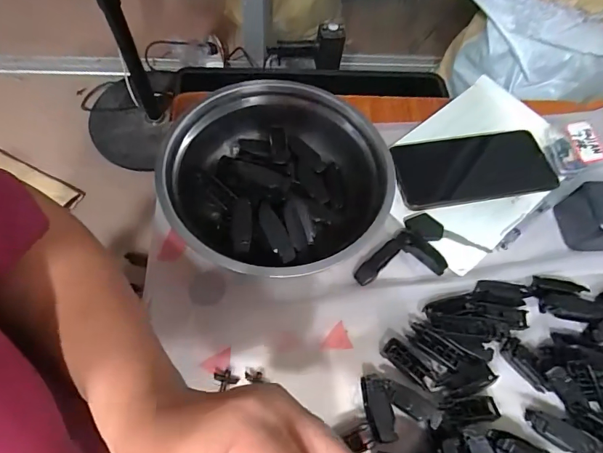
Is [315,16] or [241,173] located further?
[315,16]

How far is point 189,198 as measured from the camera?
1.230 feet

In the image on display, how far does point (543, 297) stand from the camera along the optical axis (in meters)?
0.376

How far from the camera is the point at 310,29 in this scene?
1.242 m

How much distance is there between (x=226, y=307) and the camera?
35.3cm

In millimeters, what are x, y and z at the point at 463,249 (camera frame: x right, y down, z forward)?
(156, 22, 395)

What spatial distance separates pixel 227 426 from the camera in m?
0.158

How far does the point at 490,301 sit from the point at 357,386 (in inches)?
5.49

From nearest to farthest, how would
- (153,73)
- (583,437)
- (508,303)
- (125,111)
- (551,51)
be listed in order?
(583,437), (508,303), (551,51), (125,111), (153,73)

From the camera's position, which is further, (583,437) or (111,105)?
(111,105)

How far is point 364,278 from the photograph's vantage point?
37.4 centimetres

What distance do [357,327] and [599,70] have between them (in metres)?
0.944

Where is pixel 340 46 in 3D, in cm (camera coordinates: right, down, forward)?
(10.2, -47.5, 108.0)

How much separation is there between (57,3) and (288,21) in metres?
0.856

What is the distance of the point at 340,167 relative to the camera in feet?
1.364

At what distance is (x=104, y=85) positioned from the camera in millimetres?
1151

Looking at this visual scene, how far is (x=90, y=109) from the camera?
1.150m

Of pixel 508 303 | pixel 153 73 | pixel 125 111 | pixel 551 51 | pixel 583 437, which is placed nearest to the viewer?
pixel 583 437

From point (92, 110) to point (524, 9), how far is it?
110.7 centimetres

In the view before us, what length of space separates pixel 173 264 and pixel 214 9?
1287 millimetres

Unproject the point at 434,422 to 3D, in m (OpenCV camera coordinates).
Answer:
(0.101, 0.148, 0.311)

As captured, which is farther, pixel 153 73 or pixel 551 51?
pixel 153 73

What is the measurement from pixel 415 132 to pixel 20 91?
121.5cm
